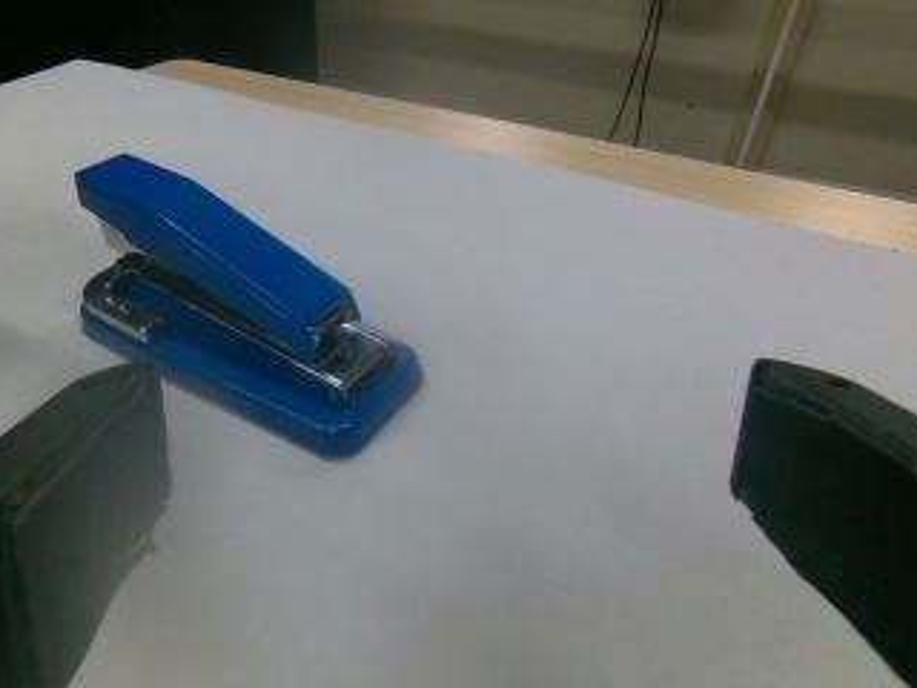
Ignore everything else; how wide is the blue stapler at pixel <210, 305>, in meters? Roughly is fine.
Just about 0.06m.
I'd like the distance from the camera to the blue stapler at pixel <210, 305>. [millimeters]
The blue stapler at pixel <210, 305> sits about 212mm away.
